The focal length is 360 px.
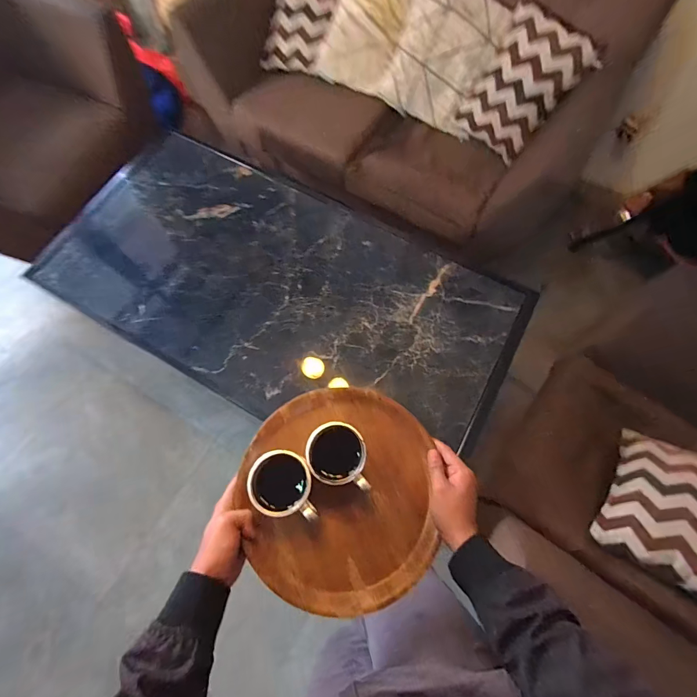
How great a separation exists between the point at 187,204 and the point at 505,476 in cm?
122.2

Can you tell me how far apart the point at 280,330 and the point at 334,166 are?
786mm

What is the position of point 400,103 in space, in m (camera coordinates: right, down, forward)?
(0.190, -0.888, 1.295)

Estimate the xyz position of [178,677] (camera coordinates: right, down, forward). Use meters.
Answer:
(-0.162, 0.313, 0.340)

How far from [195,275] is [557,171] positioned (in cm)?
123.2

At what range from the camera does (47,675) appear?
112.4 cm

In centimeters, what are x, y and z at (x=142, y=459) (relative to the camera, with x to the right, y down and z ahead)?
(-81.7, 44.0, 141.6)

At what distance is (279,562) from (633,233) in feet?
5.664

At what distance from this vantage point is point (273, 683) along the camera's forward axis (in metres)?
1.115

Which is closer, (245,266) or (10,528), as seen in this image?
(245,266)

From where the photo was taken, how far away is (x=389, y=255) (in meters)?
1.001

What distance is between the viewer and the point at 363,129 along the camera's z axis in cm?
137.6

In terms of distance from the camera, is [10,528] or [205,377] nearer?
[205,377]

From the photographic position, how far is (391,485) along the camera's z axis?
1.724ft

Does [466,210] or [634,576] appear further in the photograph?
[466,210]

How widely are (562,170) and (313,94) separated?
0.940 meters

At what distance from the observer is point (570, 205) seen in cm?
163.3

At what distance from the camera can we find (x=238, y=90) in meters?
1.366

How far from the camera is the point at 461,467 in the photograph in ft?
1.625

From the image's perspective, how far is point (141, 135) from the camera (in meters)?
1.424

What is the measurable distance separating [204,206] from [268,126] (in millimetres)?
573

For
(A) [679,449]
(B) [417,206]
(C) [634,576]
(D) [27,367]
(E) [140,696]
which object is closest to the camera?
(E) [140,696]

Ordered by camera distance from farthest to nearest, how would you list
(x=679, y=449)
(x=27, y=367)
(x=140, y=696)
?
(x=27, y=367), (x=679, y=449), (x=140, y=696)
